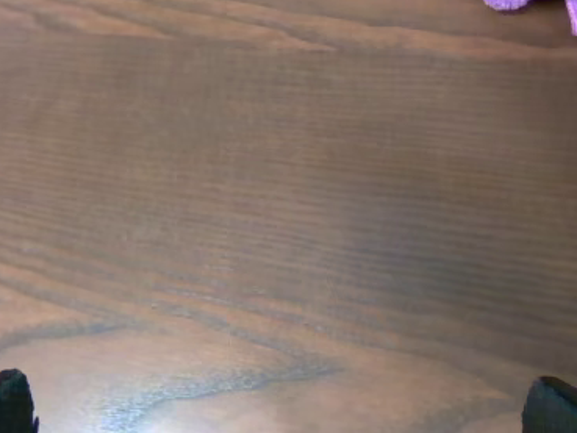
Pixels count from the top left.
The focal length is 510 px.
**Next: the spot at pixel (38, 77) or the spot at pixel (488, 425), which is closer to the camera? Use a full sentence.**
The spot at pixel (38, 77) and the spot at pixel (488, 425) differ in depth, and the closer of them is the spot at pixel (488, 425).

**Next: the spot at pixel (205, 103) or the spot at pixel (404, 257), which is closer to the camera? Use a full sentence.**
The spot at pixel (205, 103) and the spot at pixel (404, 257) differ in depth, and the closer of them is the spot at pixel (404, 257).

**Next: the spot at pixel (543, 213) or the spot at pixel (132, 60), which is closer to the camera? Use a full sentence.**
The spot at pixel (543, 213) and the spot at pixel (132, 60) differ in depth, and the closer of them is the spot at pixel (543, 213).

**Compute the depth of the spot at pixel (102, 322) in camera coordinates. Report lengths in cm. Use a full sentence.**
From the viewpoint of this photo, the spot at pixel (102, 322) is 26.4 cm away.

